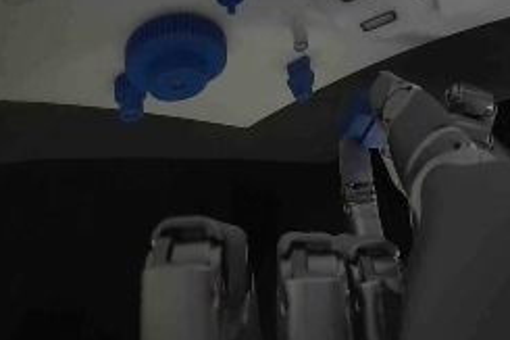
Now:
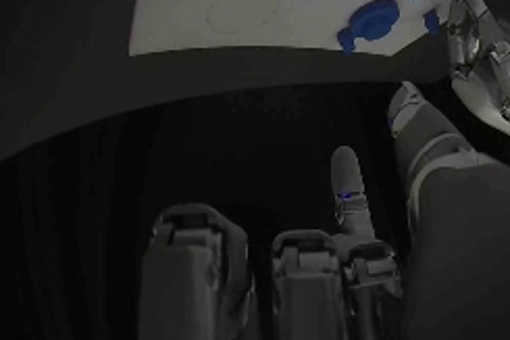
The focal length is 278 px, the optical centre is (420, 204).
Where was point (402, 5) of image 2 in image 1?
[238, 42]
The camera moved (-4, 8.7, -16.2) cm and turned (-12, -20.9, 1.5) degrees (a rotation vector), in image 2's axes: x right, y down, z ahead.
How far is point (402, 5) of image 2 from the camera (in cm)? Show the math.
In image 1: (238, 42)
Lens distortion: too large to triangulate
Depth by eye ≈ 31.6 cm
